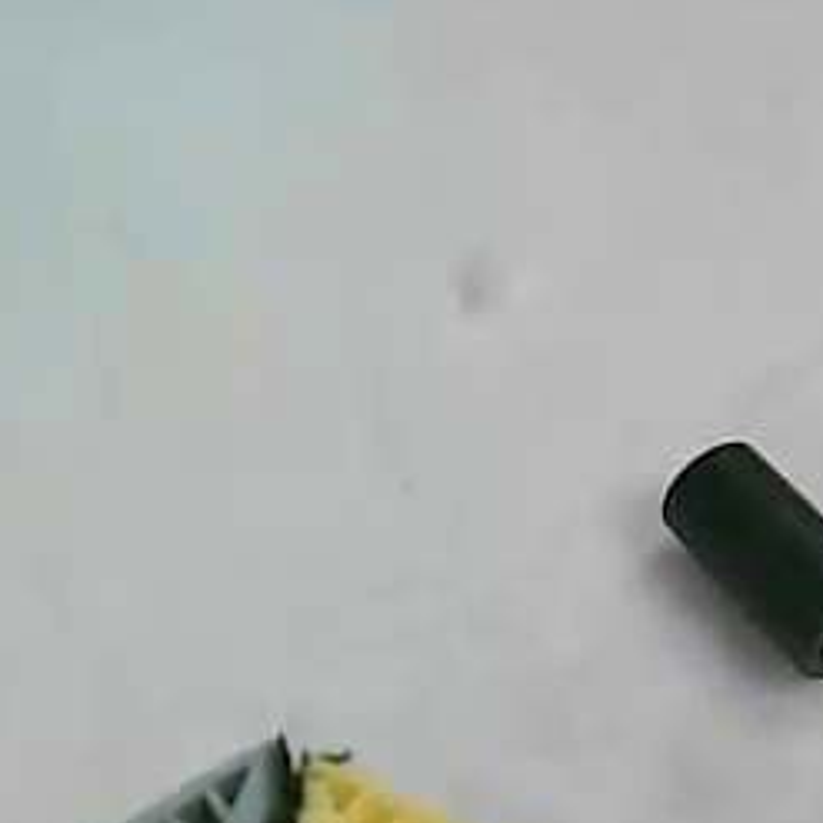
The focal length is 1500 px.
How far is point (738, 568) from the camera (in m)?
0.218
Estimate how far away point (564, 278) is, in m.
0.278
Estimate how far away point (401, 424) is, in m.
0.261
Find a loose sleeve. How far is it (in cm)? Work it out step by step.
Location: (784, 558)
Opposite edges: (735, 602), (822, 515)
Size in the image = √((822 − 735)² + (602 − 515)²) = 123 px
Real size ≈ 1.8 cm
Distance from the camera = focal length × real size / size in the image = 1500 × 1.8 / 123 = 22.0 cm
